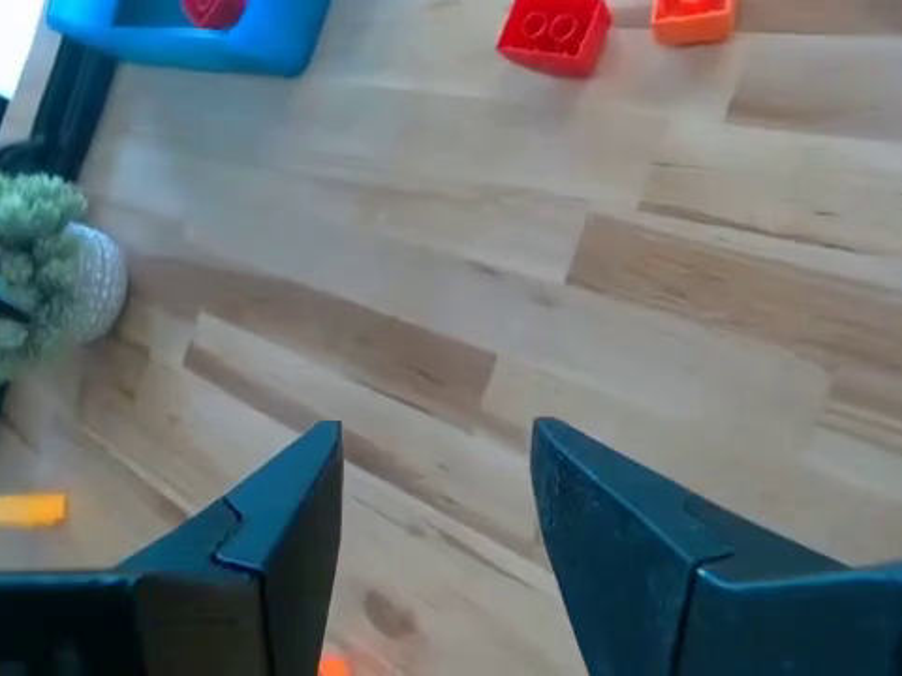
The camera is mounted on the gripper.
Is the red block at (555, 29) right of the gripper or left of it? Right
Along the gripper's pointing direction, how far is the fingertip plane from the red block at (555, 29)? About 24.6 centimetres
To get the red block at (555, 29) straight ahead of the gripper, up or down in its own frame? Up
